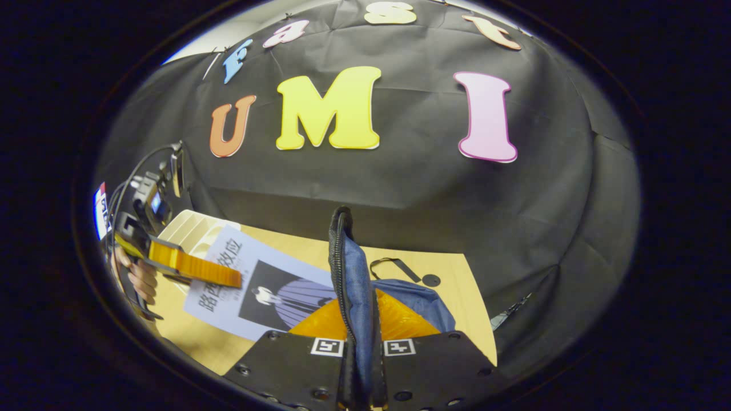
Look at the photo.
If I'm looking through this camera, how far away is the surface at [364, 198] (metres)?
0.528 metres from the camera.
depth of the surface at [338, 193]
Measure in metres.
Approximately 0.540 metres.
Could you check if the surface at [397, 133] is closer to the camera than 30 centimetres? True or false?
false
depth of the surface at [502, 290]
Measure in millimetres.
It's roughly 502 millimetres from the lens.
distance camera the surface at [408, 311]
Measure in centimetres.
That's 9.8 centimetres.
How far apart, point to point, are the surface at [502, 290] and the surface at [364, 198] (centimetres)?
The distance is about 67.6 centimetres.
